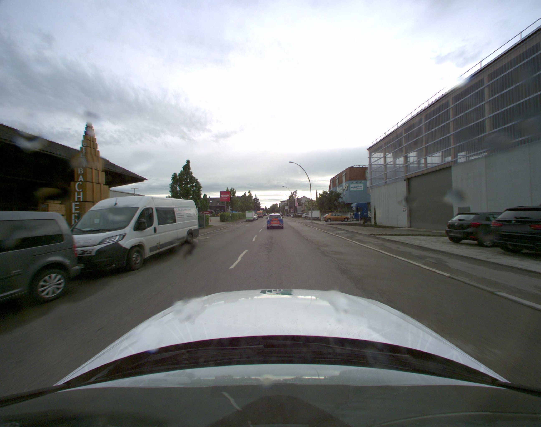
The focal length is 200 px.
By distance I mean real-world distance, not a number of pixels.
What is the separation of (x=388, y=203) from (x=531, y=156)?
16.1 m

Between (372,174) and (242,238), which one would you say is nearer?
(242,238)

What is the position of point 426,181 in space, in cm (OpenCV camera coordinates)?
(1653, -326, 2199)

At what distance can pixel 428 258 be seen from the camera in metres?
6.48

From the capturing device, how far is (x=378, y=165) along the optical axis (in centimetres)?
3137

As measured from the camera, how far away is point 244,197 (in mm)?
67898

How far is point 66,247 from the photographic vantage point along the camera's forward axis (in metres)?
4.38

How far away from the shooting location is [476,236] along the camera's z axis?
857 cm

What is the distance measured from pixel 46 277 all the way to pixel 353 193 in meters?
45.1

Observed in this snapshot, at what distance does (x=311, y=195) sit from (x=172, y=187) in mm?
20478

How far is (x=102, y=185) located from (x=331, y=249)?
39.7 ft

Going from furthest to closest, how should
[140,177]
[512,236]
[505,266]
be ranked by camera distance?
[140,177] > [512,236] > [505,266]

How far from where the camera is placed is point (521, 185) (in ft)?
43.9

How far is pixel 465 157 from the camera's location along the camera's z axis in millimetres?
17019

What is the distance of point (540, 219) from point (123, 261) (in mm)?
12494

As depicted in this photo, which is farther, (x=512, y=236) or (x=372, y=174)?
(x=372, y=174)

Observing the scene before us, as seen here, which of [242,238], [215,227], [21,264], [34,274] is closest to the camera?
[21,264]

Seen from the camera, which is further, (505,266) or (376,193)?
(376,193)

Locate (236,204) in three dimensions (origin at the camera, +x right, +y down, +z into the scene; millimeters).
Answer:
(-9128, -1987, 48673)

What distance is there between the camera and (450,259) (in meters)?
6.24

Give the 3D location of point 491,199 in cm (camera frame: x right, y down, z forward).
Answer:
(1634, -100, 1523)

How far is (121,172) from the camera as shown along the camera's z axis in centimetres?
1746

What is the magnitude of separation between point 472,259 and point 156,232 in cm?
1037
